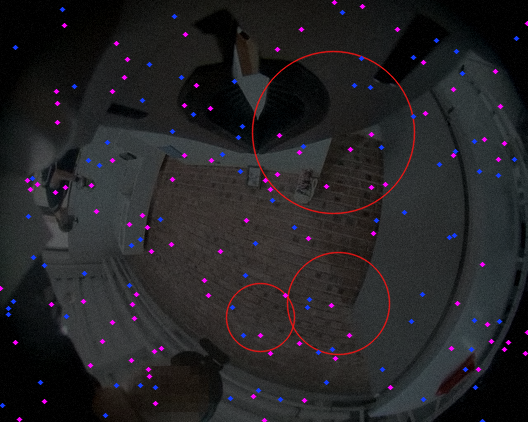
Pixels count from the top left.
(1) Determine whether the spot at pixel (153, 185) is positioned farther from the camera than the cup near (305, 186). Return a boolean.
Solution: True
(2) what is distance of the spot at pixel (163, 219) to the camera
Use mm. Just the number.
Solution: 1159
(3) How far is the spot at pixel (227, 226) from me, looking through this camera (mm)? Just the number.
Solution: 868
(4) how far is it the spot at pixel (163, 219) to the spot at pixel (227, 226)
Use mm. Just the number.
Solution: 898
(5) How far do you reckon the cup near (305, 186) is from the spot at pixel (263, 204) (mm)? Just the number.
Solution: 292
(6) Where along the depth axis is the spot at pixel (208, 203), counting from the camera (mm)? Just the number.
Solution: 954
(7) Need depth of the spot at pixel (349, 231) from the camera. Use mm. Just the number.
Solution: 616
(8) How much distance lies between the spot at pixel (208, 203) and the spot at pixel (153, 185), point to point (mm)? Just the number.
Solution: 970
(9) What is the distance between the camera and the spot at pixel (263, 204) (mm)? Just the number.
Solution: 803
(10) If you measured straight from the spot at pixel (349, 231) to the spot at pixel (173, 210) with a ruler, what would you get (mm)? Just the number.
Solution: 1478
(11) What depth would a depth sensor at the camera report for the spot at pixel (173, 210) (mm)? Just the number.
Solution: 1107
